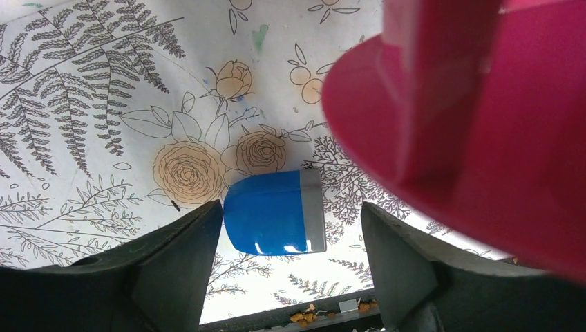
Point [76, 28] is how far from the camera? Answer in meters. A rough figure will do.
Roughly 0.13 meters.
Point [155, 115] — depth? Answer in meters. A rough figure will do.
That's 0.15 meters.
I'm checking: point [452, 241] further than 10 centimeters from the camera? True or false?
true
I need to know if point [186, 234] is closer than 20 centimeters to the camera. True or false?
true
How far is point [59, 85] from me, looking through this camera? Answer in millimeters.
The camera is 141 millimeters from point [59, 85].
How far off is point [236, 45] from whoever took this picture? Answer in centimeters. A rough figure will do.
Maybe 14 centimeters.
